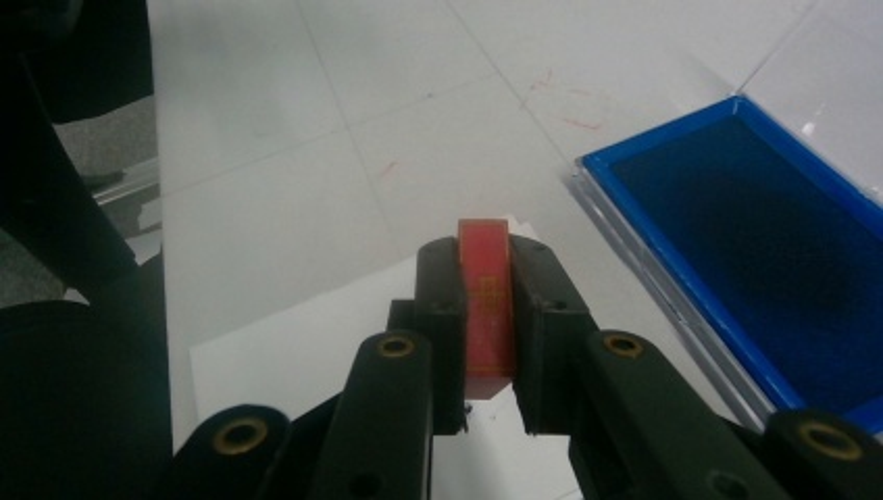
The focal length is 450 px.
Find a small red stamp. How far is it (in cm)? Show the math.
Position in the image: (486, 303)
Edge pixels: (483, 218), (491, 395)
Span in pixels = √((491 − 483)² + (395 − 218)²) = 177 px
Physical span ≈ 4.0 cm
Depth = focal length × physical span / span in pixels = 450 × 4.0 / 177 = 10.2 cm
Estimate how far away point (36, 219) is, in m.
0.356
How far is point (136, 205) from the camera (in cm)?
112.3
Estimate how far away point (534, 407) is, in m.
0.077
